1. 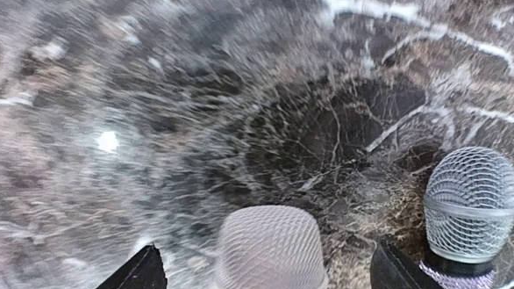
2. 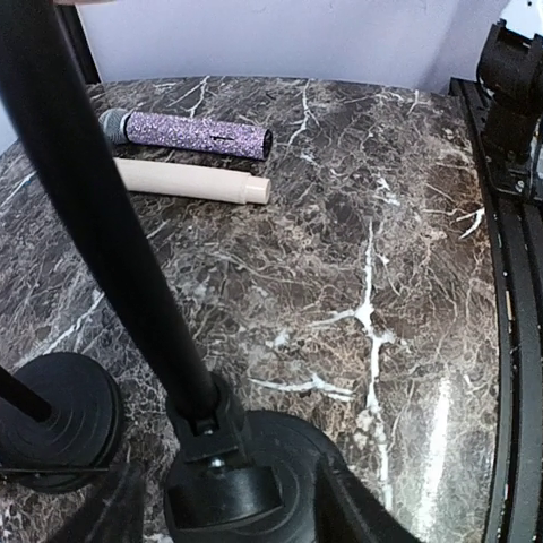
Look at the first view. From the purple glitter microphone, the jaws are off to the left as seen in the photo.
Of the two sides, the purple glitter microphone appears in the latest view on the left.
